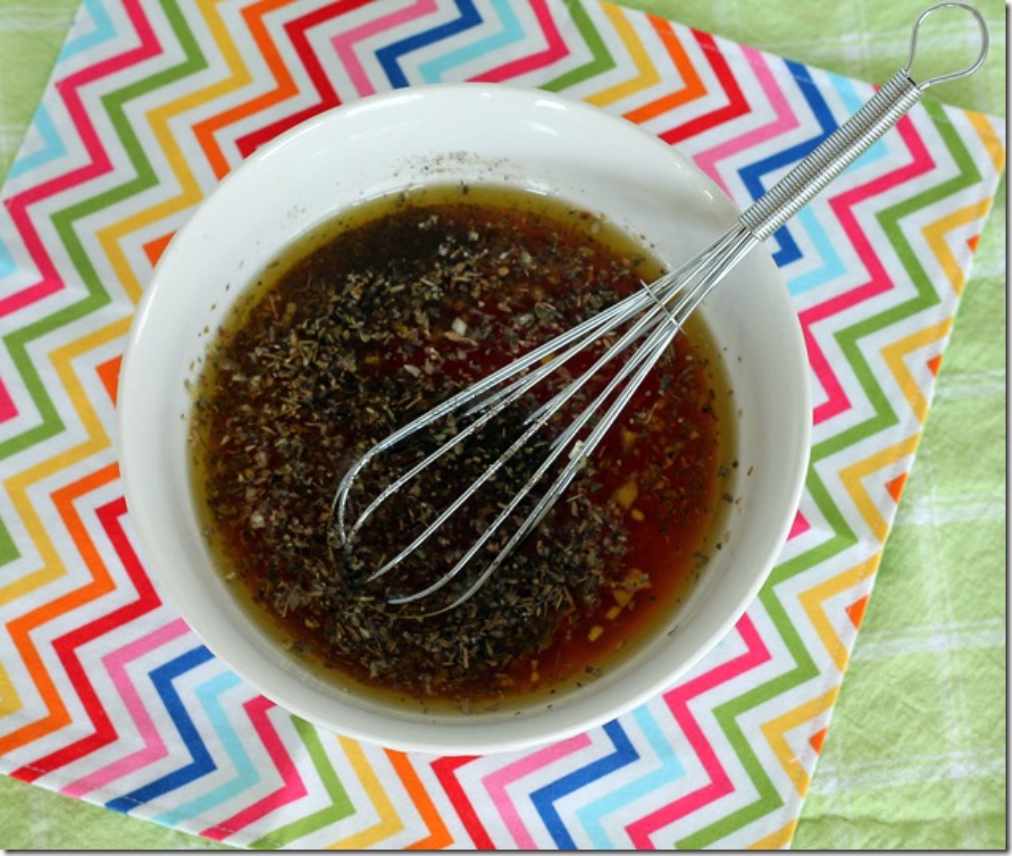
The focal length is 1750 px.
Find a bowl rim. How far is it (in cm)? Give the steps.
Position in the image: (146, 522)
Opposite edges: (379, 94), (451, 750)
Size in pixels = sqrt((451 - 379)^2 + (750 - 94)^2) = 660 px
Actual size ≈ 15.0 cm
Distance = focal length * actual size / size in pixels = 1750 * 15.0 / 660 = 39.8 cm
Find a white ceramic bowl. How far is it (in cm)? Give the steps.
Position in the image: (452, 156)
Opposite edges: (124, 374), (805, 365)
Size in pixels = sqrt((805 - 124)^2 + (374 - 365)^2) = 681 px
Actual size ≈ 16.1 cm
Distance = focal length * actual size / size in pixels = 1750 * 16.1 / 681 = 41.4 cm
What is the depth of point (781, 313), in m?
0.41
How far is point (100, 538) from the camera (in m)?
0.46
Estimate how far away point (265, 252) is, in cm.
43.6
